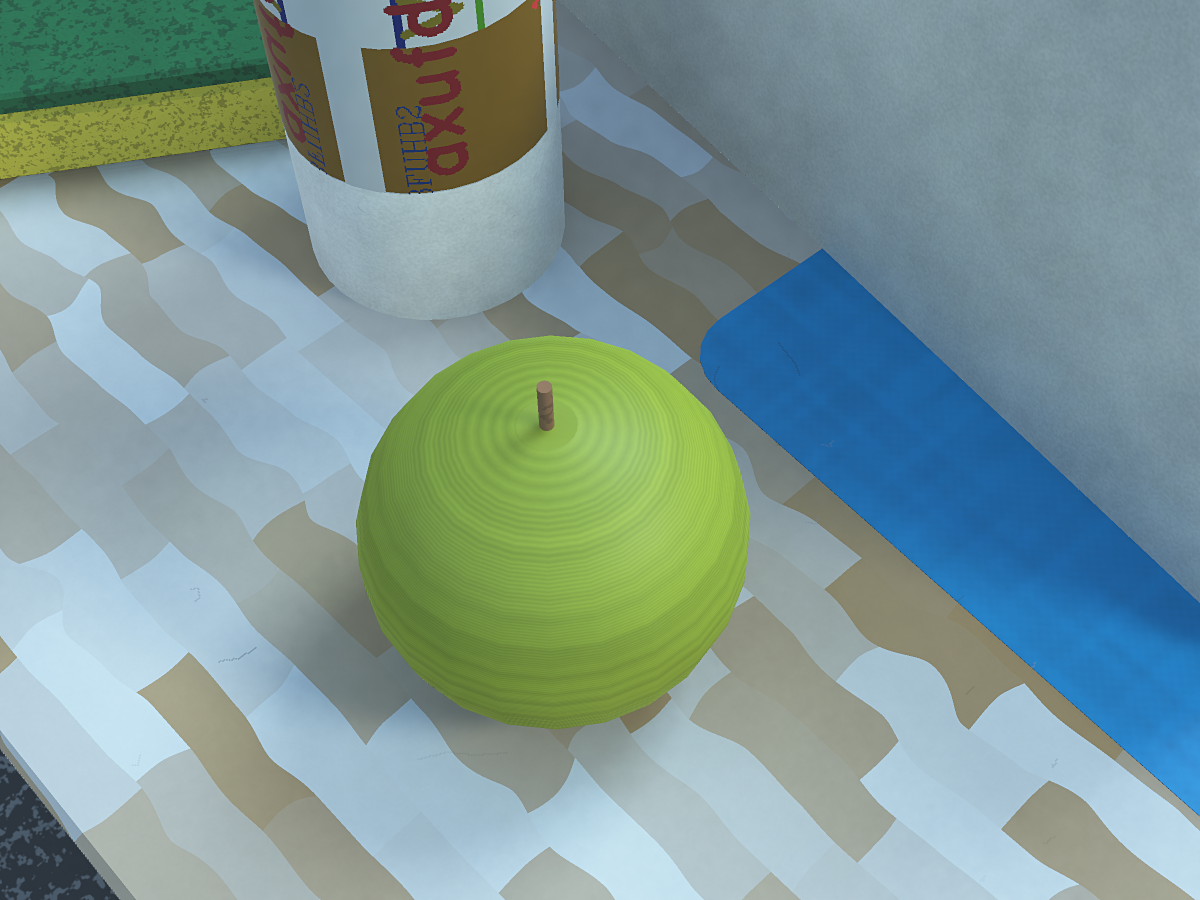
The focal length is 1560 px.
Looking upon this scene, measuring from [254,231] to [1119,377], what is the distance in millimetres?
198

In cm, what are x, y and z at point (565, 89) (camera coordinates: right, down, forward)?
(-0.9, -9.1, 39.5)

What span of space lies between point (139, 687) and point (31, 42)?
163mm

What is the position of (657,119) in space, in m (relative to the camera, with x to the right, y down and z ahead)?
(0.014, -0.082, 0.388)

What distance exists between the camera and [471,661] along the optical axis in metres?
0.255

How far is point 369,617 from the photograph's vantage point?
1.011ft

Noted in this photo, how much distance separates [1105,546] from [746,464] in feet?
0.244

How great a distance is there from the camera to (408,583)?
25.6cm

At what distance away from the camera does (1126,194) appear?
268 millimetres

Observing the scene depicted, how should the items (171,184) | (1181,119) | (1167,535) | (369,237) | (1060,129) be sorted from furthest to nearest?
(171,184) > (369,237) > (1167,535) > (1060,129) > (1181,119)

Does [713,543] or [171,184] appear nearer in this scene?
[713,543]

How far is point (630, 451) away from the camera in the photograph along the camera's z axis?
253 millimetres

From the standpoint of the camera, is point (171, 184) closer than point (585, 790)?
No

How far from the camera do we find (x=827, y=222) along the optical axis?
35.5 cm

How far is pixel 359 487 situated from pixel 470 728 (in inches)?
2.39

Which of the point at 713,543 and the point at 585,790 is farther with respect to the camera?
the point at 585,790

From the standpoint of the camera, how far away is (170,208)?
37.3 cm

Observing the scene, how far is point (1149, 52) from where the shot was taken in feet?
0.813

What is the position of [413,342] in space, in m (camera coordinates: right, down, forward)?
(-0.042, -0.024, 0.348)

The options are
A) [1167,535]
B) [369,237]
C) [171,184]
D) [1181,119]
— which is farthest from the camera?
[171,184]

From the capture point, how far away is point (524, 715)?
264mm

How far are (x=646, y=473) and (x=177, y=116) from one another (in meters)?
0.181
